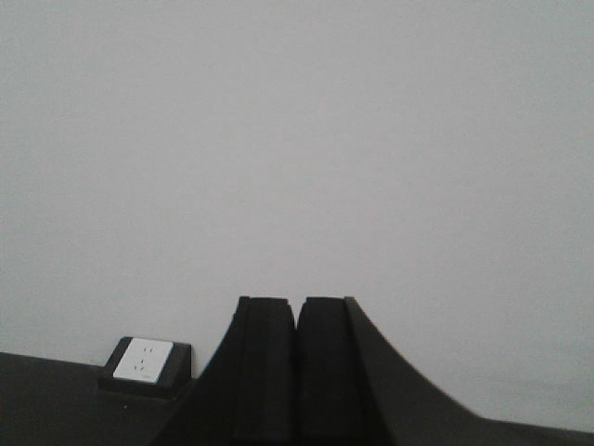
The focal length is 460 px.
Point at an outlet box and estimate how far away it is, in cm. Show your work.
Position in the image: (143, 367)
Edge pixels: (107, 363), (191, 372)
Size in pixels = √((191 - 107)² + (372 - 363)²) = 84 px
Actual size ≈ 15.7 cm
Depth = focal length × actual size / size in pixels = 460 × 15.7 / 84 = 86.0 cm
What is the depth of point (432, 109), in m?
0.75
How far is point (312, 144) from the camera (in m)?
0.80
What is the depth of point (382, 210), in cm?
79.8
